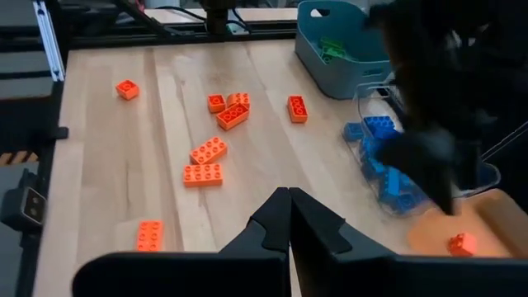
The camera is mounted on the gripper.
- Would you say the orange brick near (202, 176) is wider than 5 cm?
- No.
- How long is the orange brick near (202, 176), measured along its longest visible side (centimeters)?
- 6.4 cm.
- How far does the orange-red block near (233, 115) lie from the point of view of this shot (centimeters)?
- 54.1 cm.
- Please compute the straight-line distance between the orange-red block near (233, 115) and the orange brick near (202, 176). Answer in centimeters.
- 14.9 cm.
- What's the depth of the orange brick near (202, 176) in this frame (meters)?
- 0.453 m.
